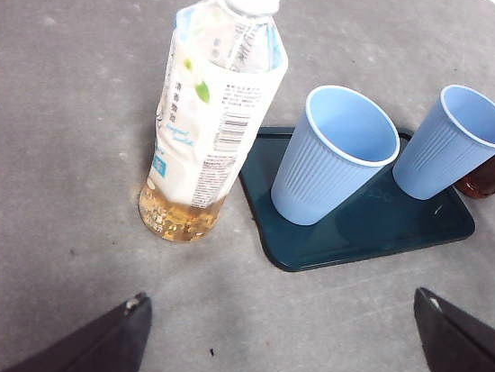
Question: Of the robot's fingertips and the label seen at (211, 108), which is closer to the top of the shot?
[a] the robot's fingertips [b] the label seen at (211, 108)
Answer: b

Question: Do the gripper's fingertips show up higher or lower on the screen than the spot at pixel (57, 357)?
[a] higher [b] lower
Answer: a

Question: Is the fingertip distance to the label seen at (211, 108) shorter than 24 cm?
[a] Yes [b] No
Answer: a

